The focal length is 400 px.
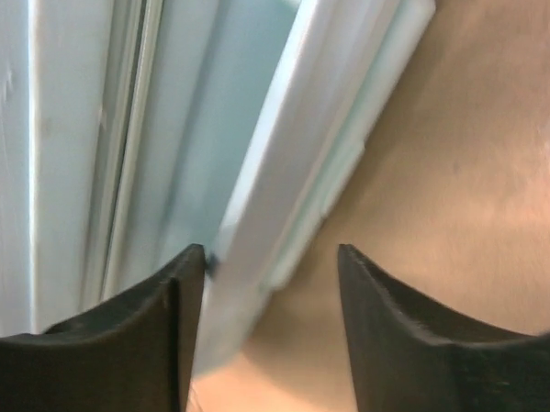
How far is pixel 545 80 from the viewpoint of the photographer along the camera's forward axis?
0.139 m

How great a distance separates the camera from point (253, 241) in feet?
0.486

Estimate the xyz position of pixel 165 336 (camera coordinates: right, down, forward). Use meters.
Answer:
(-0.026, 0.031, 0.094)

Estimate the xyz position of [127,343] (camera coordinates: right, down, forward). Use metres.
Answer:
(-0.026, 0.025, 0.070)

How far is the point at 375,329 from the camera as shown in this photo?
9.6 cm

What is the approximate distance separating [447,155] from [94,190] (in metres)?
0.139

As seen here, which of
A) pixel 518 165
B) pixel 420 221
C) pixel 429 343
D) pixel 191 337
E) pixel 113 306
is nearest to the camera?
pixel 429 343

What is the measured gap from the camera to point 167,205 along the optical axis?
138 millimetres

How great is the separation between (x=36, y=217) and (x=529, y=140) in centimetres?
16.5

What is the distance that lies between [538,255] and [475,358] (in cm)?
12.2

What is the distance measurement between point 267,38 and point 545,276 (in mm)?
129

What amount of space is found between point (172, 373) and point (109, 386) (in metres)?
0.038

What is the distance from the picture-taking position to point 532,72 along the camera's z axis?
14.2 centimetres

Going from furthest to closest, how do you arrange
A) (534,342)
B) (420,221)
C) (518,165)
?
(420,221) > (518,165) > (534,342)

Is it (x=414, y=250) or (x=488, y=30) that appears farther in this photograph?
(x=414, y=250)

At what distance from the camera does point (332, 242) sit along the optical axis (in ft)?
0.742

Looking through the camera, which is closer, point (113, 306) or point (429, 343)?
point (429, 343)

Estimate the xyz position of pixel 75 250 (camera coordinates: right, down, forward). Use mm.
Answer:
(-63, 14, 125)

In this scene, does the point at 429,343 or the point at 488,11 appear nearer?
the point at 429,343

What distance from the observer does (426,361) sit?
0.063 m

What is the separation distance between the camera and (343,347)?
8.91 inches

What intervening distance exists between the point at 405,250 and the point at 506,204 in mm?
51

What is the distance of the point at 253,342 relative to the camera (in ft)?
0.977
